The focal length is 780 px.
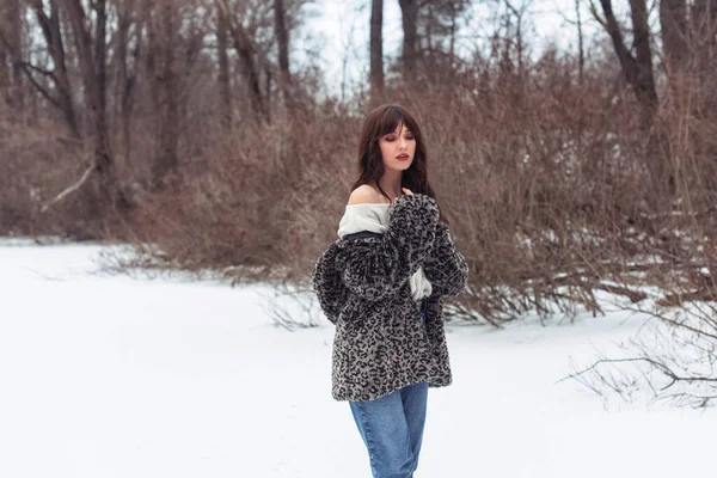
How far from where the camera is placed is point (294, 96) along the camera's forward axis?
14.9 metres

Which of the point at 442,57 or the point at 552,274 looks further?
the point at 442,57

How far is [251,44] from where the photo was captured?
18094mm

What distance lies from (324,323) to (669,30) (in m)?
6.97

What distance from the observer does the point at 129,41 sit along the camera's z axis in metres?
32.1

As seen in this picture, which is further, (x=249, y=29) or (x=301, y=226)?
(x=249, y=29)

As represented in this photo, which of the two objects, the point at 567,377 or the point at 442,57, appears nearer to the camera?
the point at 567,377

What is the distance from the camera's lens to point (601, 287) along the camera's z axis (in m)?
6.81

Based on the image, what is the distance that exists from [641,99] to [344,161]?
13.9 ft

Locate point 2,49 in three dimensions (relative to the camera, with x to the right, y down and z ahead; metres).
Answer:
(-13.82, -7.36, 30.17)

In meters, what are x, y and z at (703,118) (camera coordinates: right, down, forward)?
(3.65, -1.27, 8.22)

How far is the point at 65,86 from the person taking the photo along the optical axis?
26.5 metres

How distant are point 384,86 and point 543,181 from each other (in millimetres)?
5675

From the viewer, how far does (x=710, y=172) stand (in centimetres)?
864

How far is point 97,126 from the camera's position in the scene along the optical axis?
23.0 metres

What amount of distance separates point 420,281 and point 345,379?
428 millimetres

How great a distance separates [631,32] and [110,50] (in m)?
29.3

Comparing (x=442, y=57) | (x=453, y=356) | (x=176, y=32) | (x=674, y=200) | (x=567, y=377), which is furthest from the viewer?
(x=176, y=32)

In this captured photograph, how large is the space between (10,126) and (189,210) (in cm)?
1189

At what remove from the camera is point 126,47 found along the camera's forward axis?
3222 cm

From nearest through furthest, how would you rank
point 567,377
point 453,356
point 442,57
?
point 567,377, point 453,356, point 442,57

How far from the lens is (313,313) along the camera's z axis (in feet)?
29.9

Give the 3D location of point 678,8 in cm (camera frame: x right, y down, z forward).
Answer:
(485, -349, 1177)
